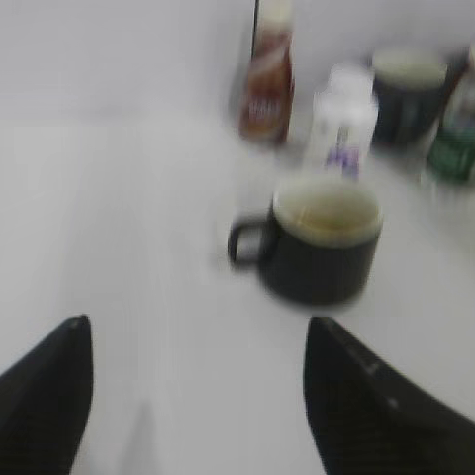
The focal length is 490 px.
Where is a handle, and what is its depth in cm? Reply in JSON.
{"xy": [251, 223], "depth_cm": 36.6}
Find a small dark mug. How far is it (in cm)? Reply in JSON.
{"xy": [335, 215], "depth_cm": 39.3}
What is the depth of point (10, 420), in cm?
7.5
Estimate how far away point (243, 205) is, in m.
0.488
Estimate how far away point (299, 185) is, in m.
0.395
